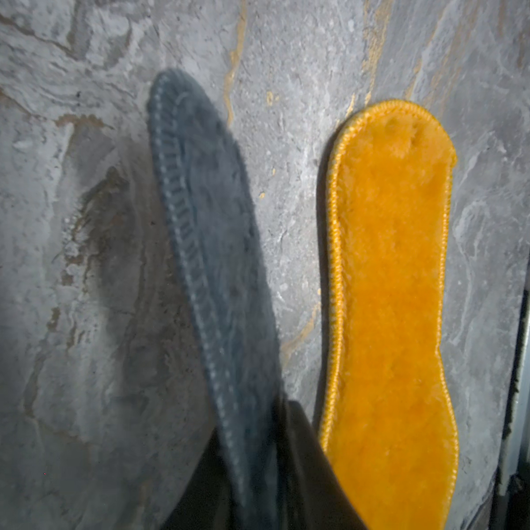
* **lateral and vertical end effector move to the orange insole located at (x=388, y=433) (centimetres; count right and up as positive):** 6.0, -5.3
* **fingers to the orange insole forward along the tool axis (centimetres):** 3.0
